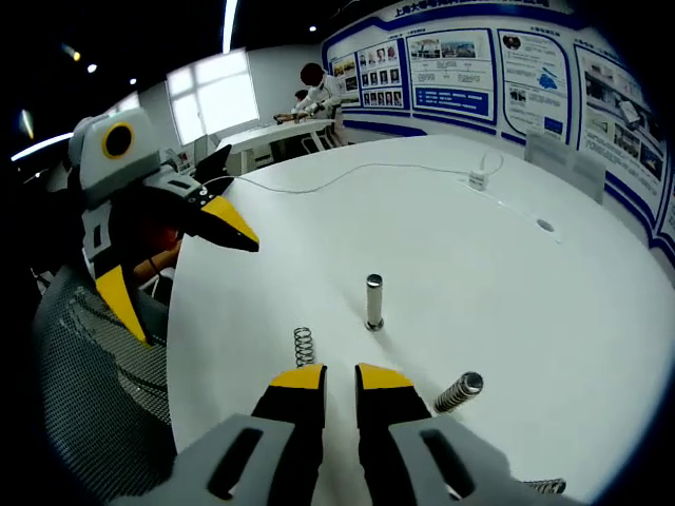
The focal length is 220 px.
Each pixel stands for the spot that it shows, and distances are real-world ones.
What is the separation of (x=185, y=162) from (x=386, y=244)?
3699 mm

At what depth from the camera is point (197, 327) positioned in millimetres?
203

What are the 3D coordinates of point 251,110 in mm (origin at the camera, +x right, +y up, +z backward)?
(-1773, 2953, -3372)

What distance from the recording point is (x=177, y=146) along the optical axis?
3.01 m

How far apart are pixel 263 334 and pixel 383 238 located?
0.19 meters

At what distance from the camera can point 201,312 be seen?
0.22m

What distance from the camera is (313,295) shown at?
22.7cm

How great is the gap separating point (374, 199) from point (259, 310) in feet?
0.88

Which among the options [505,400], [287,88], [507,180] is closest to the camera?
[505,400]

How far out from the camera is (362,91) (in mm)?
2912

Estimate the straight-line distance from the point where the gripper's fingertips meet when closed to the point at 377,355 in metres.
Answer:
0.05

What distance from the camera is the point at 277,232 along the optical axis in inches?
12.98

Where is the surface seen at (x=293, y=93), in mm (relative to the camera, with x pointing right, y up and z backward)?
(-980, 3408, -3515)

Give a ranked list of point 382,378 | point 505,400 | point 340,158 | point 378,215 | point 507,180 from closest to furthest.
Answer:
point 382,378, point 505,400, point 378,215, point 507,180, point 340,158

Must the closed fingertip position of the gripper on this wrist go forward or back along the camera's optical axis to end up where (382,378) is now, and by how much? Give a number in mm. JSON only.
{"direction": "back", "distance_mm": 38}

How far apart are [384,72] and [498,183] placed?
312.2cm

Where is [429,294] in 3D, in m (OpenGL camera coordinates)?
(0.089, -0.035, -0.211)

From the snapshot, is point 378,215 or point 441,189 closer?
point 378,215

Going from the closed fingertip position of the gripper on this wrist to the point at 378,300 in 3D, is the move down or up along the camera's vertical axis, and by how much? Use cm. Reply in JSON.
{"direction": "up", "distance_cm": 3.1}

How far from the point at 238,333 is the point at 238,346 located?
15 millimetres

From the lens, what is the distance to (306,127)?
72.63 inches

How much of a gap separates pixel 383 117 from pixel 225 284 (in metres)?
3.52

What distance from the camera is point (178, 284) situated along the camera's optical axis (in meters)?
0.26

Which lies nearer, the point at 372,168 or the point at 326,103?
the point at 372,168

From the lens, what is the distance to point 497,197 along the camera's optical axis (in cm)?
36.5

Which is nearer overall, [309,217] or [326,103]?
[309,217]

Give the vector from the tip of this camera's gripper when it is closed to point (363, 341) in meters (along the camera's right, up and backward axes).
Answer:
(0.014, -0.008, -0.056)
